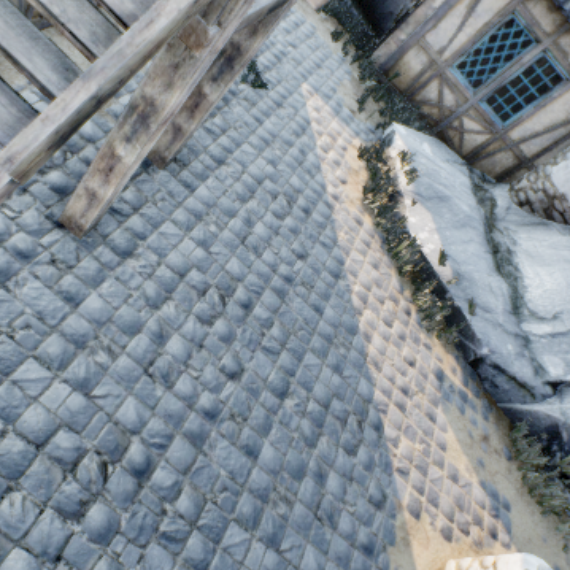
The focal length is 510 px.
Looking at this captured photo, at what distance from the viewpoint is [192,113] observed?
476 cm

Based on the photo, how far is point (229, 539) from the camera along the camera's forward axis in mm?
3914

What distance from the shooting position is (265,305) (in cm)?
537

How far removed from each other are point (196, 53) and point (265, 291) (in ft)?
9.76

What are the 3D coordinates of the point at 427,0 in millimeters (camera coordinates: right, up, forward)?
(2497, 5040, 9263)

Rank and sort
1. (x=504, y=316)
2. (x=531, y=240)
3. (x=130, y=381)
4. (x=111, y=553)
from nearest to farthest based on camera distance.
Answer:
(x=111, y=553), (x=130, y=381), (x=504, y=316), (x=531, y=240)

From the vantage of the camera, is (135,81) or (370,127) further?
(370,127)

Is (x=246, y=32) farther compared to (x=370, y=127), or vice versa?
(x=370, y=127)

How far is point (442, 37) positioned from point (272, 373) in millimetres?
7634

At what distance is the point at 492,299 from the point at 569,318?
117 centimetres

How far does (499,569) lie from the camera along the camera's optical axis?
486 cm

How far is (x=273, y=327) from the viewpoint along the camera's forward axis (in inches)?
208

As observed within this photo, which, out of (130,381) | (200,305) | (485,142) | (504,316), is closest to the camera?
(130,381)

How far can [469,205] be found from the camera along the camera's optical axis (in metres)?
9.06

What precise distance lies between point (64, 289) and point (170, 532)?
2.03 metres

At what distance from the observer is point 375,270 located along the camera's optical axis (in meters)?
7.06

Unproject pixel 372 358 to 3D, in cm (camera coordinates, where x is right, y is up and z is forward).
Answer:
(102, -88, 612)

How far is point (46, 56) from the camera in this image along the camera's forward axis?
1.97 metres

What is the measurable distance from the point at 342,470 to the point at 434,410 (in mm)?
1951

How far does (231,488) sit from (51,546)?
1.44 meters

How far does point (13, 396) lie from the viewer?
3.37 meters

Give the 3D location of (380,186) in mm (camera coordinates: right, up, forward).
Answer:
(1501, 1580, 8321)

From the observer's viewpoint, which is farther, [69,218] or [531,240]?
[531,240]
